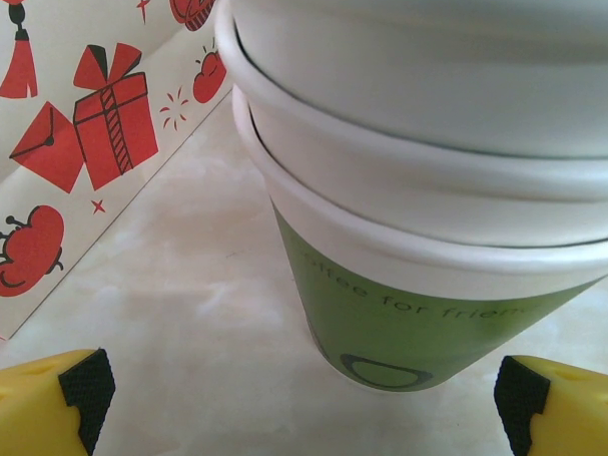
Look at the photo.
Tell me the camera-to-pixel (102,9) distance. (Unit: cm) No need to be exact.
Approximately 15 cm.

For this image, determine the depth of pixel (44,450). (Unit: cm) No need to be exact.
Its depth is about 7 cm.

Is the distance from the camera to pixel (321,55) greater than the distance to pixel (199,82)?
no

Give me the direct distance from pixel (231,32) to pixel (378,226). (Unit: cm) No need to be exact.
Estimated: 4 cm.

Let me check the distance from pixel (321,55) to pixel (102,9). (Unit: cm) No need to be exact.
Roughly 14 cm.

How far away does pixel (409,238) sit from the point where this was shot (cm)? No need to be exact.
Approximately 6 cm.

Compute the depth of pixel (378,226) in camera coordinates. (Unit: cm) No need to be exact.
Its depth is about 6 cm.

